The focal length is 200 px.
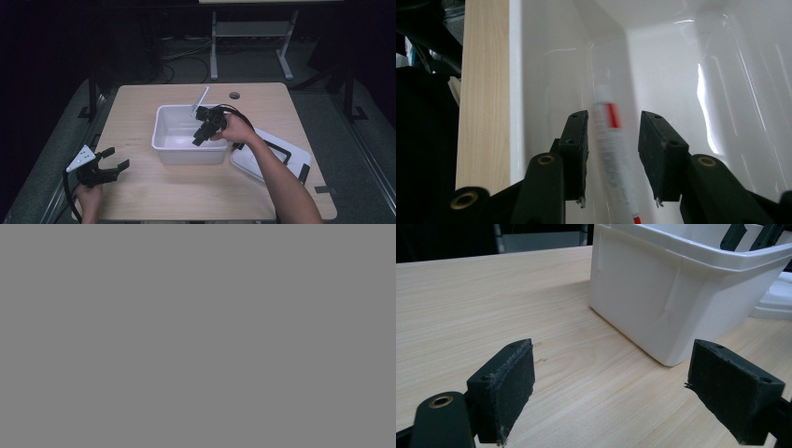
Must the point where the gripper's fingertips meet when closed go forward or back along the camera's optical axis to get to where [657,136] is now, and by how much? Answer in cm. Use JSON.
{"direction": "back", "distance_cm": 3.4}

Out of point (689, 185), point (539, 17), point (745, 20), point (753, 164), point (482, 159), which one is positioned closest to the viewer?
point (689, 185)

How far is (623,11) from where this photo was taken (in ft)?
0.639

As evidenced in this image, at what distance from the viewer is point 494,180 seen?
9.08 inches

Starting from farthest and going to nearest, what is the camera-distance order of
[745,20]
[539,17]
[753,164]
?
[745,20]
[753,164]
[539,17]

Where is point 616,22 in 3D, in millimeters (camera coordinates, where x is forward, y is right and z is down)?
(207, 23, -92)

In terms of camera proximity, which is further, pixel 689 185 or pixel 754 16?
pixel 754 16

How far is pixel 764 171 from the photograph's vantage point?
17.3 centimetres

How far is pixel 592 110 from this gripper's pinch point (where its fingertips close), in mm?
103

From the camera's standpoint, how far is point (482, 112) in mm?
254

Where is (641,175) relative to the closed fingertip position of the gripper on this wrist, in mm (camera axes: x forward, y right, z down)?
(81, 36, 55)

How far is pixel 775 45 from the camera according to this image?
0.579 feet

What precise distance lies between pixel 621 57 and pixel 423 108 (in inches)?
12.74

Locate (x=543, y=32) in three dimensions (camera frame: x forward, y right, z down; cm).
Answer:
(10.1, -2.5, -3.9)

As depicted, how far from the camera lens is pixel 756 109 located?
0.184m

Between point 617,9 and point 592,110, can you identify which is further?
point 592,110

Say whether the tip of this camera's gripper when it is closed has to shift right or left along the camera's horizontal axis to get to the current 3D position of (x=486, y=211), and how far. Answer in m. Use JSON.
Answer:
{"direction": "left", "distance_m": 0.037}

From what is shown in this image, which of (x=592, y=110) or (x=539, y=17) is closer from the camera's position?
(x=539, y=17)

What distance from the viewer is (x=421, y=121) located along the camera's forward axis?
0.313m

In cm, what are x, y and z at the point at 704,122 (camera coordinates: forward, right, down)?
(19.1, 10.5, 1.0)

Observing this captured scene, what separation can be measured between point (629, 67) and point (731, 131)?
0.115 m

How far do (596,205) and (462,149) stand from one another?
6.97 inches

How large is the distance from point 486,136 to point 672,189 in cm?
23.3

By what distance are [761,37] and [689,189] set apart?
0.197 meters

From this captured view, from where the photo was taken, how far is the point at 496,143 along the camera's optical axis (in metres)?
0.240

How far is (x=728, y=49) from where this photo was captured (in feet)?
0.658

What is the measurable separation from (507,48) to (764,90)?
29.4 centimetres
